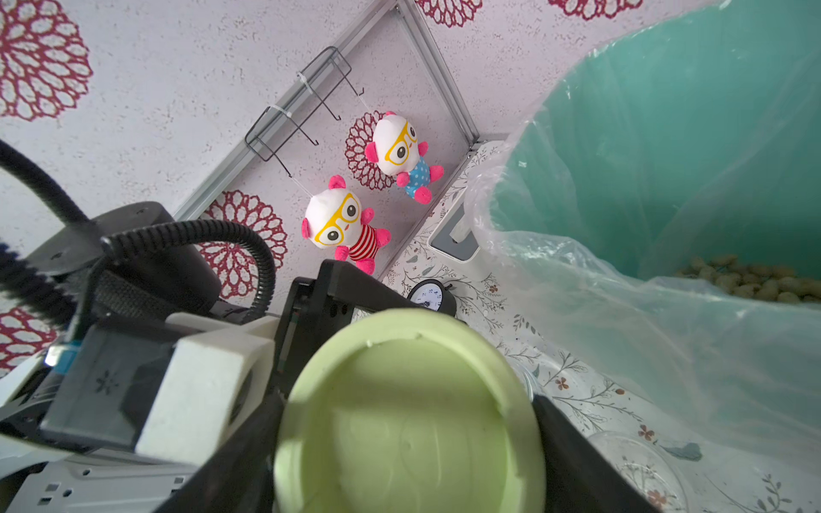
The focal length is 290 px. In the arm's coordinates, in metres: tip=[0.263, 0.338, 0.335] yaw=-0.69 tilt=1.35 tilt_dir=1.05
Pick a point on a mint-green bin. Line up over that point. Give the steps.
Mint-green bin: at (660, 164)
Spot straight below the gripper: (409, 414)
Offset right in the image ~ 0.179 m
Offset up in the image ~ 0.220 m
Image right, in the arm's axes = (cos(yaw), sin(yaw)) = (cos(-0.69), sin(-0.69)) = (0.771, -0.637)
Image up, in the arm's axes = (-sin(yaw), cos(yaw)) = (0.637, 0.771)
Move = offset right * image right + offset up * image up = 0.179 * (0.771, -0.637) + 0.220 * (0.637, 0.771) = (0.278, 0.056) m
Target = tip + move = (0.263, 0.338) + (0.278, 0.056) = (0.541, 0.394) m
Distance to move = sqrt(0.278**2 + 0.056**2) = 0.284 m
Lined up before the move (within 0.02 m)? 0.284 >= 0.02, so no
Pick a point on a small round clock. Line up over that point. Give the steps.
Small round clock: at (429, 294)
Spot straight below the gripper: (409, 414)
Offset right in the image ~ -0.147 m, ignoring height (the point only appears right of the landing spot because of the viewpoint)
Offset up in the image ~ 0.297 m
Image right, in the arm's axes = (cos(yaw), sin(yaw)) = (cos(-0.69), sin(-0.69)) = (0.771, -0.637)
Image up, in the arm's axes = (-sin(yaw), cos(yaw)) = (0.637, 0.771)
Move = offset right * image right + offset up * image up = -0.147 * (0.771, -0.637) + 0.297 * (0.637, 0.771) = (0.076, 0.323) m
Target = tip + move = (0.263, 0.338) + (0.076, 0.323) = (0.339, 0.661) m
Distance to move = sqrt(0.076**2 + 0.323**2) = 0.332 m
Lined up before the move (within 0.02 m)? 0.332 >= 0.02, so no
